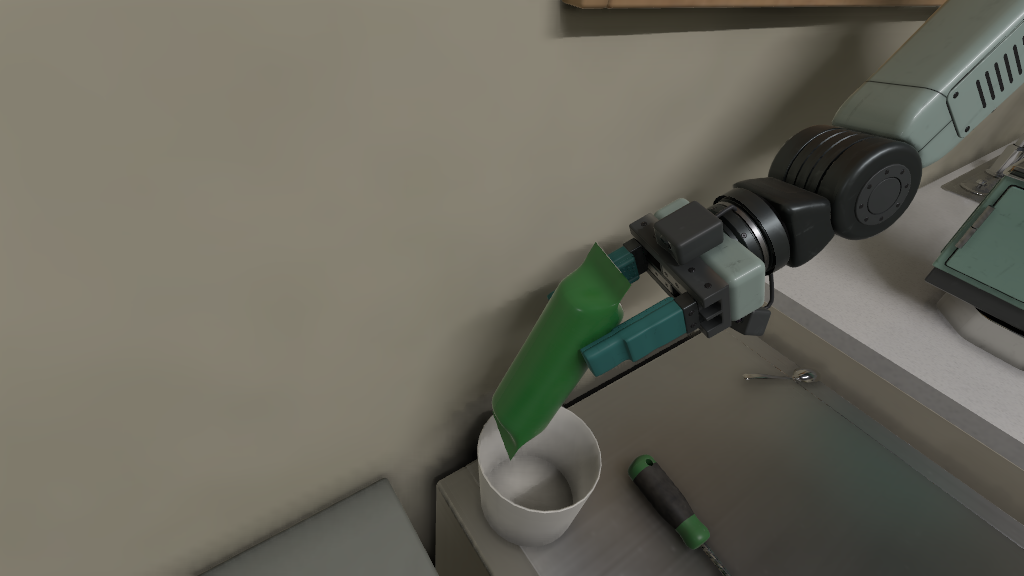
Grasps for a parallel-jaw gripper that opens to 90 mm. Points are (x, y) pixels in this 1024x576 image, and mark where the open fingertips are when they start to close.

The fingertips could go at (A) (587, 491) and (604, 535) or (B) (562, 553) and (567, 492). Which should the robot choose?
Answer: B

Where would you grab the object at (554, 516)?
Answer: [[499, 548], [540, 498]]

